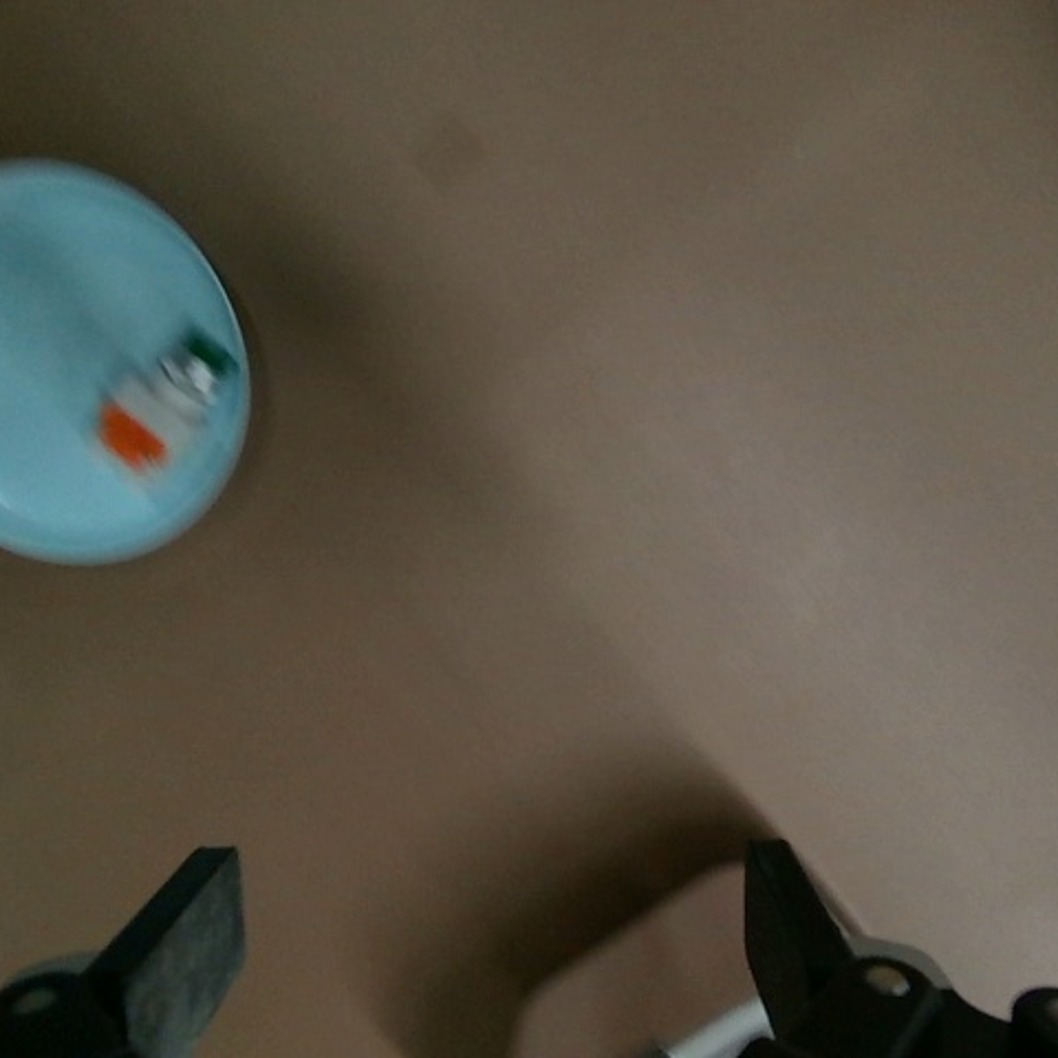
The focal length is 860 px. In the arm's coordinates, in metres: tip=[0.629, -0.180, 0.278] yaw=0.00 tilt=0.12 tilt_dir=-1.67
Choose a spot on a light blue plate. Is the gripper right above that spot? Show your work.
Light blue plate: at (31, 281)
Where the gripper would land: (538, 543)
Gap right in the image ≈ -0.243 m
Gap up in the image ≈ 0.136 m
Image right, in the arm's axes = (cos(yaw), sin(yaw)) = (cos(0.00), sin(0.00)) = (1.000, 0.000)
Image up, in the arm's axes = (-sin(yaw), cos(yaw)) = (0.000, 1.000)
Move = gap right × image right + gap up × image up = -0.243 × (1.000, 0.000) + 0.136 × (0.000, 1.000) = (-0.243, 0.136) m
New position = tip + move = (0.629, -0.180) + (-0.243, 0.136) = (0.386, -0.044) m
Distance to move = √((-0.243)² + 0.136²) = 0.278 m
Lined up (within 0.02 m)? 0.278 ≥ 0.02, so no
